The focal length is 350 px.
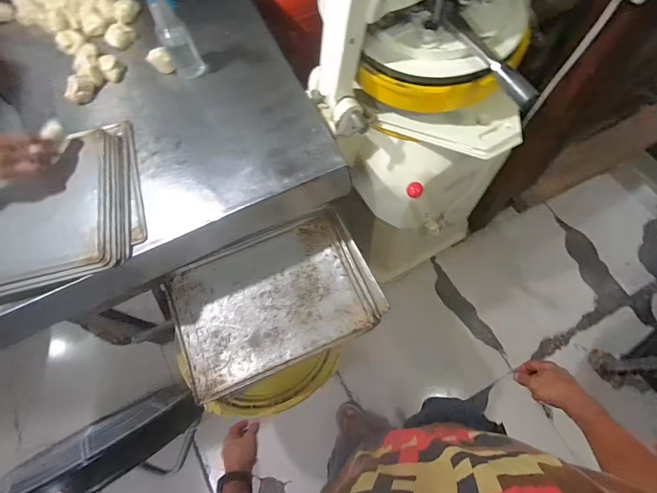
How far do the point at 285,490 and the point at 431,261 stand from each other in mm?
987

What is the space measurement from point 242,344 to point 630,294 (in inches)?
57.36

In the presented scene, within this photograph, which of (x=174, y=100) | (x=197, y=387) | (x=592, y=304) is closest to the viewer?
(x=197, y=387)

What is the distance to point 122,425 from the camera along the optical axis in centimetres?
86.0

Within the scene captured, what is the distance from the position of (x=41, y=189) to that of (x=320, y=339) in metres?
0.720

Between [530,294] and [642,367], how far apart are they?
1.340 ft

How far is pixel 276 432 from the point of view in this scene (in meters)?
1.158

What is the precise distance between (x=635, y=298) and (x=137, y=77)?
5.951 ft

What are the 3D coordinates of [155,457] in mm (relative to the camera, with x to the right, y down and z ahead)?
(-538, 659, 1090)

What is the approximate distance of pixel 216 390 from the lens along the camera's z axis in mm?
747

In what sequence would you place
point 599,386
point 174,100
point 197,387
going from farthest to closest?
1. point 599,386
2. point 174,100
3. point 197,387

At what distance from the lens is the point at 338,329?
0.805 m

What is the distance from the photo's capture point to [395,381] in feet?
4.166

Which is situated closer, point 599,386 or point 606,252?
point 599,386

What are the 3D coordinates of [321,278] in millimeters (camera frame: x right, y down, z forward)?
(-16, 78, 856)

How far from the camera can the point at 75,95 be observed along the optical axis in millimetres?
831

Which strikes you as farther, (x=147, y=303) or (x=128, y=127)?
(x=147, y=303)

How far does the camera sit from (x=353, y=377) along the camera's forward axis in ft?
4.146

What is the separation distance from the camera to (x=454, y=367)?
1.281m

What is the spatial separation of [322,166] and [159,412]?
2.425ft

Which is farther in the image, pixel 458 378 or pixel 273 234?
pixel 458 378

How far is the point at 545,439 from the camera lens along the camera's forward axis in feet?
2.968

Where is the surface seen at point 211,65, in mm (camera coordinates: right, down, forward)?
(-291, -452, 894)
